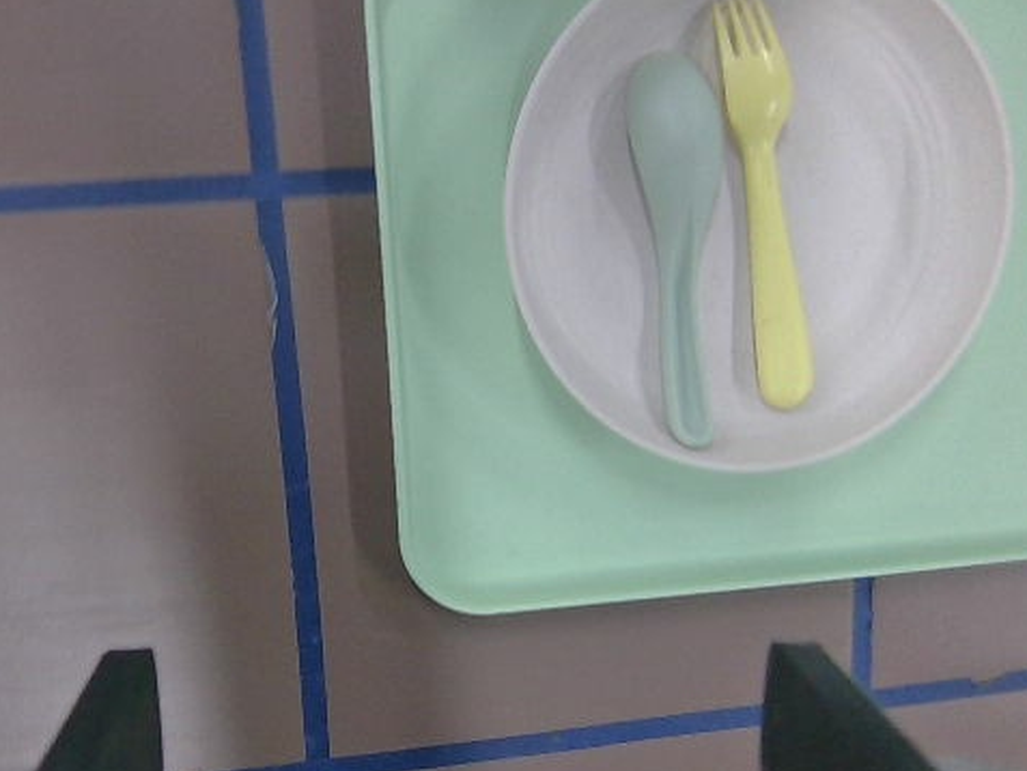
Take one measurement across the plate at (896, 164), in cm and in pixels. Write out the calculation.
Real size ≈ 19.5 cm
Opposite edges: (507, 198), (1013, 198)
Size in the image = 1013 - 507 = 506 px
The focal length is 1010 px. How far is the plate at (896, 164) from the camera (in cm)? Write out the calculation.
Distance from the camera = focal length * real size / size in the image = 1010 * 19.5 / 506 = 38.9 cm
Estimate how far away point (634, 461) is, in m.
0.405
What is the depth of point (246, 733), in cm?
40.4
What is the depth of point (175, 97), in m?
0.359
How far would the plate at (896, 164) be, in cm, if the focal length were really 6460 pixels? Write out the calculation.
Distance from the camera = focal length * real size / size in the image = 6460 * 19.5 / 506 = 249.0 cm
